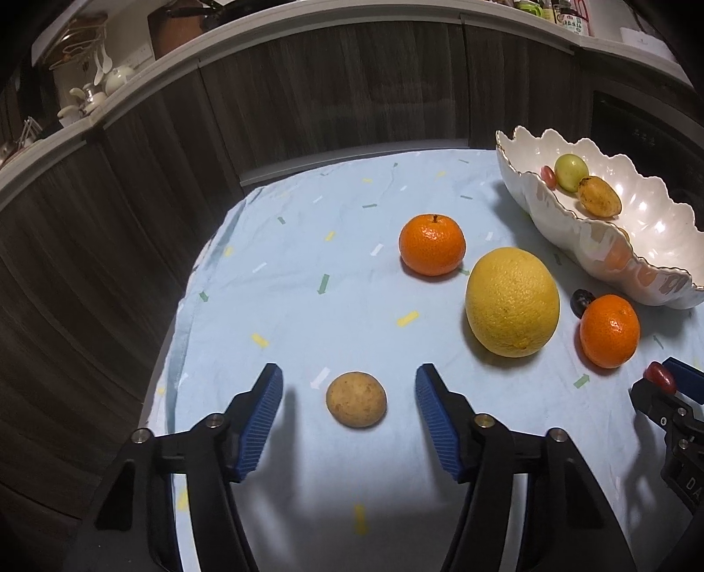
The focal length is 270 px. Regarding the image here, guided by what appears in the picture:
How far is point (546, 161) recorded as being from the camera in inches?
9.38

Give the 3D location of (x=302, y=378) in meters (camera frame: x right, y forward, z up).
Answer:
(-0.025, 0.143, -0.044)

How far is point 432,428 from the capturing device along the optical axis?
0.090m

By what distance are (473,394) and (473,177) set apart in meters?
0.268

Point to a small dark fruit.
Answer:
[582, 300]

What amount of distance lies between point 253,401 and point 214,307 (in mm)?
126

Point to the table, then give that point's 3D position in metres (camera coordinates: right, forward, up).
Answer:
(286, 273), at (-0.048, 0.205, 0.020)

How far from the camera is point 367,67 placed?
0.420 m

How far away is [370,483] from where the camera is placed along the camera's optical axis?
101 mm

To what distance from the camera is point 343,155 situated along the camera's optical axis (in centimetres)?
58.0

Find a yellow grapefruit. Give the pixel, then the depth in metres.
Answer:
(511, 302), 0.106 metres

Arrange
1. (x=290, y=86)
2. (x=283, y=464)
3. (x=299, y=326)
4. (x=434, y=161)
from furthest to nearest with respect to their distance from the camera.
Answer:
(x=290, y=86) > (x=434, y=161) > (x=299, y=326) > (x=283, y=464)

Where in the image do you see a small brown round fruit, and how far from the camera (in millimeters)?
(357, 399), 111 millimeters

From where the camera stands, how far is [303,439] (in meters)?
0.119

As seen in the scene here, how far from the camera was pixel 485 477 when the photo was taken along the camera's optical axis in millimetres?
51

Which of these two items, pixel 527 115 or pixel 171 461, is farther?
pixel 527 115

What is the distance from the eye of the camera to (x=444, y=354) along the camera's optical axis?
0.141 meters

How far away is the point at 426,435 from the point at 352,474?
0.129 feet

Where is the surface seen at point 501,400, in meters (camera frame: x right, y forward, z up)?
(0.079, 0.116, -0.052)

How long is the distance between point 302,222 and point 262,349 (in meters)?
0.143

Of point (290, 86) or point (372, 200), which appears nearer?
point (372, 200)
